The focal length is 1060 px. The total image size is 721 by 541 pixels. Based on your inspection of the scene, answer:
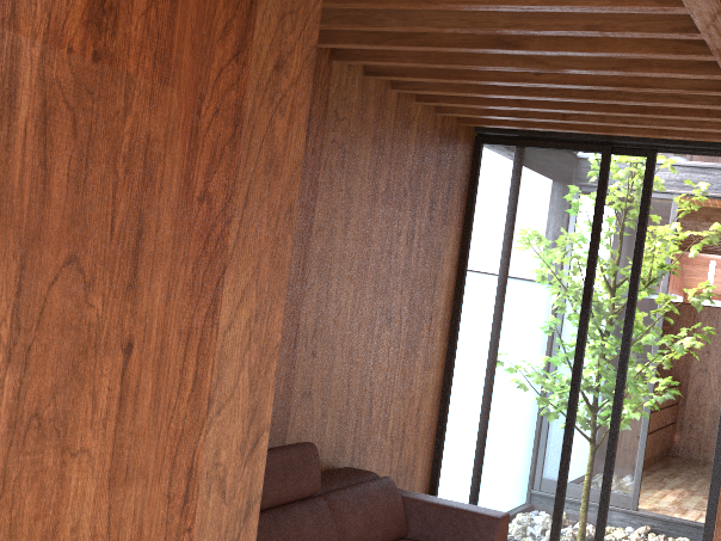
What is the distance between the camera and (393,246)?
5.09m

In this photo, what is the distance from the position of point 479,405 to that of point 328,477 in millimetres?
1511

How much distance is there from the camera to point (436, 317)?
224 inches

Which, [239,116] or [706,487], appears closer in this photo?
[239,116]

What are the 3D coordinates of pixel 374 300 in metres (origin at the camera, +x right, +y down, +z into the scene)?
(0.07, 0.14, 4.97)

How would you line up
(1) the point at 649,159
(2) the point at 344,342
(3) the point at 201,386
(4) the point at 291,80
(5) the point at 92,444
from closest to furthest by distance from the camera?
(5) the point at 92,444 → (3) the point at 201,386 → (4) the point at 291,80 → (2) the point at 344,342 → (1) the point at 649,159

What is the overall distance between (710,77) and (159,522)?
2.55m

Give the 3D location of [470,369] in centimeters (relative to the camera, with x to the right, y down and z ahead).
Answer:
(61, 55, 582)

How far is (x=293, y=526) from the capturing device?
3.85 m

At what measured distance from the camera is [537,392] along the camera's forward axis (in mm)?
5644

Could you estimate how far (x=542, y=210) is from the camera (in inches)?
224

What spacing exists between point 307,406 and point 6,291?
2.80 metres

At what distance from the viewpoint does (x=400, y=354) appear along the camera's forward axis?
17.4ft

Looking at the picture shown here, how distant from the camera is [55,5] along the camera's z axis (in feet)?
5.95

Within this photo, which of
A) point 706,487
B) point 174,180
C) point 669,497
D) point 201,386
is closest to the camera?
point 174,180

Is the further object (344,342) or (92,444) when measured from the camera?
(344,342)

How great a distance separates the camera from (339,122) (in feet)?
14.7

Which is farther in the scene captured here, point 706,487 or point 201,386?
point 706,487

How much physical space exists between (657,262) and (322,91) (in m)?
3.10

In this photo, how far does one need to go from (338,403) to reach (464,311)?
1342mm

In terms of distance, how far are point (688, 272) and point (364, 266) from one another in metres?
6.64

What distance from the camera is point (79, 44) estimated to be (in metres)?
1.87

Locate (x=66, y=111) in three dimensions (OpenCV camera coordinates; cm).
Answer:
(-50, -27, 186)
